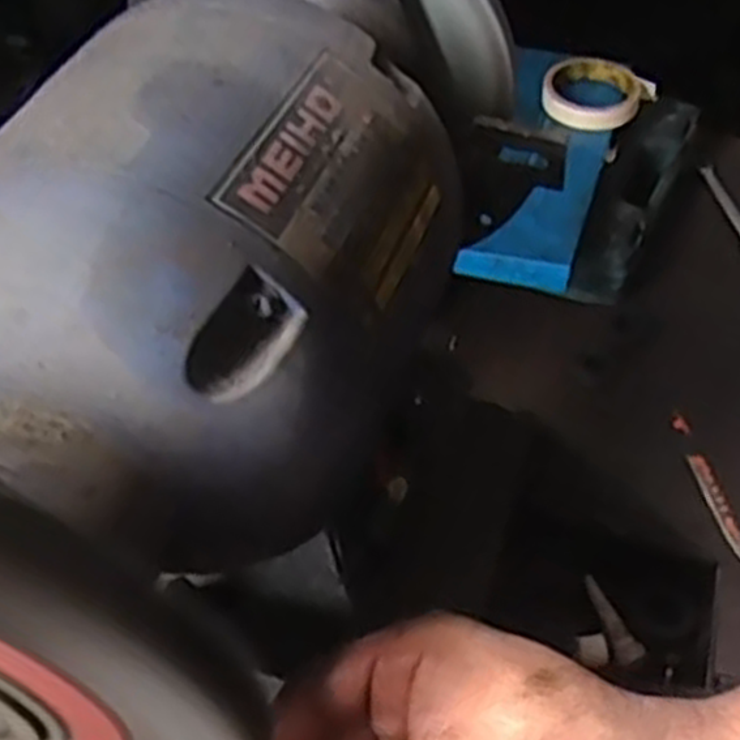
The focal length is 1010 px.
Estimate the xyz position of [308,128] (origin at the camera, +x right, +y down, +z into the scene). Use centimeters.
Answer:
(-1.6, -6.7, 28.9)

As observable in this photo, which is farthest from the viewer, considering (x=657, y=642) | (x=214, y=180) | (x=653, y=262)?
(x=653, y=262)

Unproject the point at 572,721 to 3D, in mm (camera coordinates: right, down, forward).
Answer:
(56, 96, 268)

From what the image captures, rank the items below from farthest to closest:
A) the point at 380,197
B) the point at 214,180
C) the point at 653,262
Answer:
the point at 653,262 > the point at 380,197 > the point at 214,180

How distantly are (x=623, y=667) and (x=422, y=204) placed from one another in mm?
245

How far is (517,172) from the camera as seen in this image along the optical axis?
16.22 inches

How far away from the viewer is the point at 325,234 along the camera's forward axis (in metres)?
0.28

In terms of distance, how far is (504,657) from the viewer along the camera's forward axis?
28.1cm

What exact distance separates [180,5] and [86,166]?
0.270 ft

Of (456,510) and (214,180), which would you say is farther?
(456,510)

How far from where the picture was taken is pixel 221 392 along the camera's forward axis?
10.01 inches

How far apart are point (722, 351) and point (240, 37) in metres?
0.66

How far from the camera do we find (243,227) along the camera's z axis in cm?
26.0

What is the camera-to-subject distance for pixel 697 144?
103.4cm

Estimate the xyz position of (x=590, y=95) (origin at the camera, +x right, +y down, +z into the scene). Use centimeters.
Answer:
(22.0, -27.1, 98.3)

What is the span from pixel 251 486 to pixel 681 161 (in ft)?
2.72

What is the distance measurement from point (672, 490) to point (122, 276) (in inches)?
23.21

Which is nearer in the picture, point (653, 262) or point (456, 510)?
point (456, 510)

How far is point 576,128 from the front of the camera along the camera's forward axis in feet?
3.05

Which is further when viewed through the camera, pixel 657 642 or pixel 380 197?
pixel 657 642

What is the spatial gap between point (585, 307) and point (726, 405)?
14.8 centimetres

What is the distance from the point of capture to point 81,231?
24.9 cm

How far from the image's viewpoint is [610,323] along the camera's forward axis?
856mm
